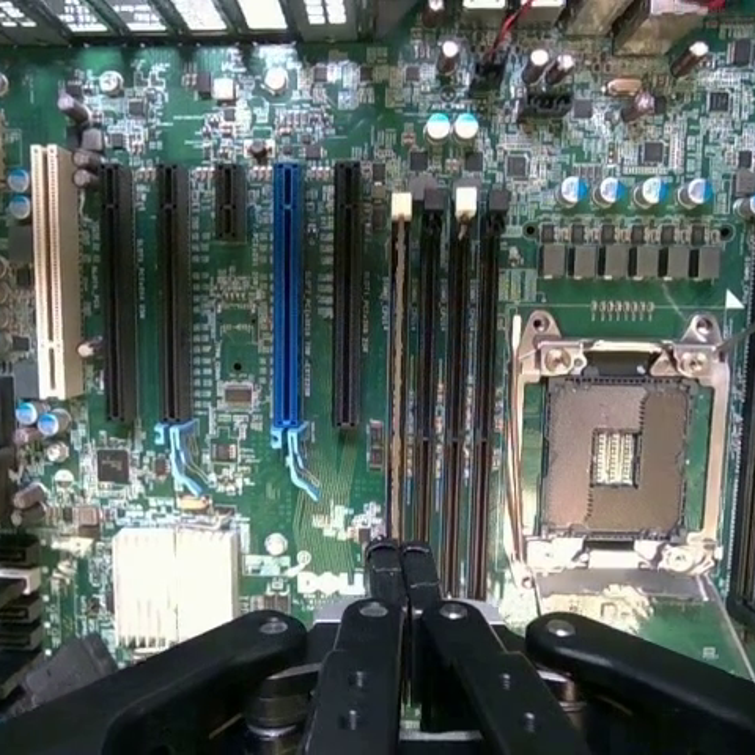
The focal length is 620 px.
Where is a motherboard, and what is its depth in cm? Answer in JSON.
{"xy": [238, 472], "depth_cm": 22.7}
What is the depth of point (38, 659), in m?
0.234
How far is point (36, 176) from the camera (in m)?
0.204
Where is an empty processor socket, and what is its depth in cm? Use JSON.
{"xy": [620, 447], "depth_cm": 21.7}
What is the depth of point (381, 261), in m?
0.216
